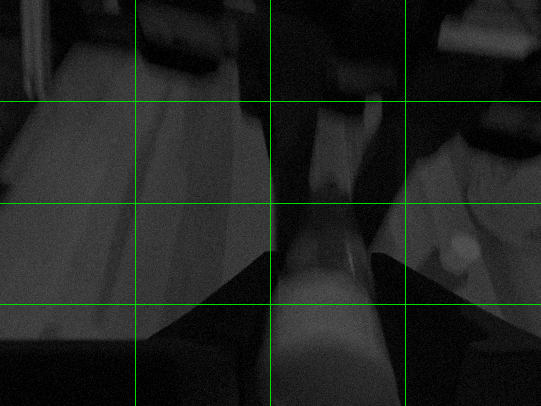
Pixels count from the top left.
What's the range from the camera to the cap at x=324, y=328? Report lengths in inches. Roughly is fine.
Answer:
~2 in
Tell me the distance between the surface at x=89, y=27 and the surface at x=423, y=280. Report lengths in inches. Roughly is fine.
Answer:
~23 in
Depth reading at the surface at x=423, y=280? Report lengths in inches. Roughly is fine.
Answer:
~3 in
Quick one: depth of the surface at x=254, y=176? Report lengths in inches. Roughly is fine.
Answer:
~16 in
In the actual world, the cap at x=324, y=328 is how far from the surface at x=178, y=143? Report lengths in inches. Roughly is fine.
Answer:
~16 in
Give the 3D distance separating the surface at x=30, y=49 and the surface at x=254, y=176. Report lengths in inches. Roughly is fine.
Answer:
~12 in
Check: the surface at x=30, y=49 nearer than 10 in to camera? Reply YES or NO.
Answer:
NO
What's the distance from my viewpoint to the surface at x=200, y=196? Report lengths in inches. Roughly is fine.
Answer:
~15 in
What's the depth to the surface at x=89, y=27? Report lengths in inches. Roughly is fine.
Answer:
~20 in
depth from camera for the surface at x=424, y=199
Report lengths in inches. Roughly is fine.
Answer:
~16 in
